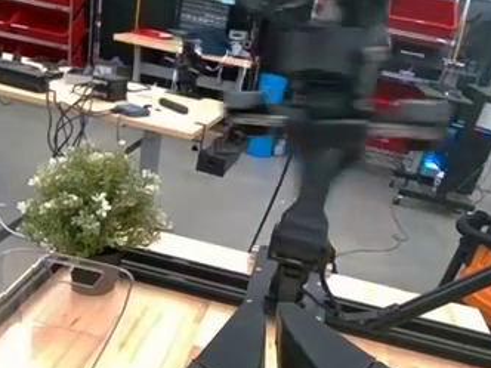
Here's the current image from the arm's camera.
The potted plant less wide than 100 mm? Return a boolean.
false
